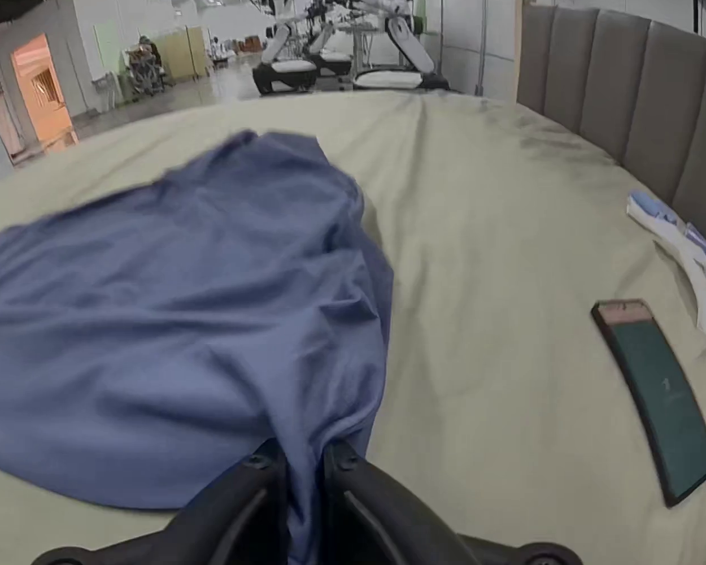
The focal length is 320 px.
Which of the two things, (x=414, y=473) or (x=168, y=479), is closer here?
(x=168, y=479)

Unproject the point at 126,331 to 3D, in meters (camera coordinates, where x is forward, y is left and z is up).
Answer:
(0.159, 0.135, -0.028)

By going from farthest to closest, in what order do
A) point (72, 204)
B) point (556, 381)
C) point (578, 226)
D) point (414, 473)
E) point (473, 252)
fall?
point (72, 204) > point (578, 226) > point (473, 252) > point (556, 381) > point (414, 473)

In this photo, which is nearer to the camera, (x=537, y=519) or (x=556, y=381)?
(x=537, y=519)

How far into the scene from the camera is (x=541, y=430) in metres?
0.149

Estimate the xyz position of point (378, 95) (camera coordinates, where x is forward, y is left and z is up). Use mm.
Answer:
(758, -80, 487)

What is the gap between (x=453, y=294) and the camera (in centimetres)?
22.5

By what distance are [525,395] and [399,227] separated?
0.570 ft

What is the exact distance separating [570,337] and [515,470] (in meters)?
0.110

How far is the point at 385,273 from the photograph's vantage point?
0.678ft

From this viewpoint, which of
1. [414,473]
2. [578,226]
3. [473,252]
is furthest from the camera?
[578,226]

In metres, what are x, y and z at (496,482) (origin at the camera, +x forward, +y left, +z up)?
(0.131, -0.076, -0.096)

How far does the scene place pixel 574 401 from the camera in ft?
0.528

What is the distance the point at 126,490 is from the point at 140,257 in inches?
6.92

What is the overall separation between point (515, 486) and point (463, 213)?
24.6 cm

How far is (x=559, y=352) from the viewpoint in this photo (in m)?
0.188

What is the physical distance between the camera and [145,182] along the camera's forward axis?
36.0 cm

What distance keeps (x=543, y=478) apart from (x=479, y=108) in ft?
2.541

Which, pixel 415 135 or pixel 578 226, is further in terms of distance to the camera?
pixel 415 135

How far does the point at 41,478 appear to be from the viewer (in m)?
0.088

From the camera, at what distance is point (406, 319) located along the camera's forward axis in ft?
0.655

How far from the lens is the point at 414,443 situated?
0.486ft

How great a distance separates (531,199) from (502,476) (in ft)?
1.033
